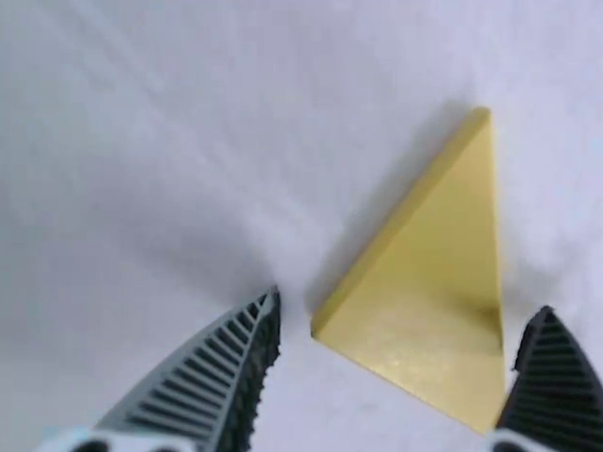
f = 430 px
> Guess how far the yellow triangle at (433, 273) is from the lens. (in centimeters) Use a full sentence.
The depth of the yellow triangle at (433, 273) is 11.0 centimeters.
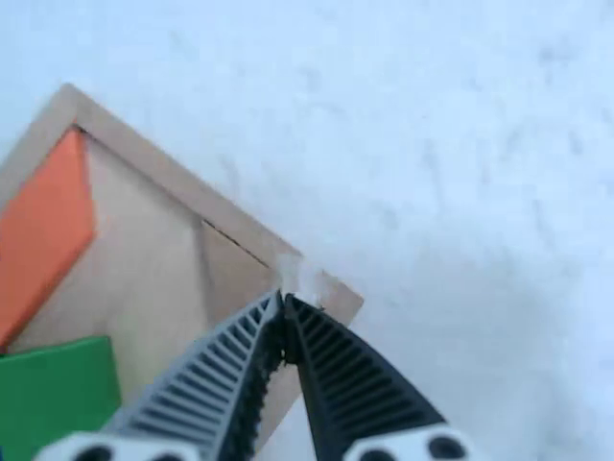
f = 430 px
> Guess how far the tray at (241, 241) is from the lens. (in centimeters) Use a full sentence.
The depth of the tray at (241, 241) is 15.0 centimeters.
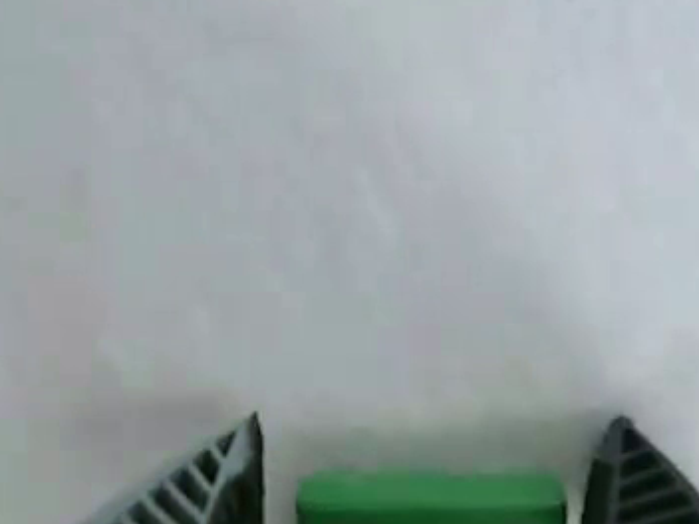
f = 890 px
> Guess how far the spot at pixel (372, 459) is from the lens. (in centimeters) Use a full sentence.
The depth of the spot at pixel (372, 459) is 12.2 centimeters.
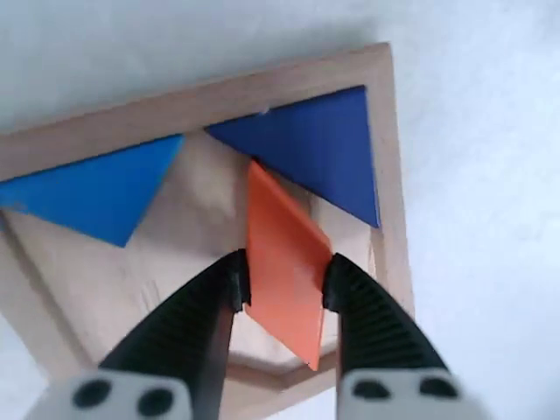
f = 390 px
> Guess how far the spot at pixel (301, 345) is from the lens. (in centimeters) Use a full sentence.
The depth of the spot at pixel (301, 345) is 13.9 centimeters.
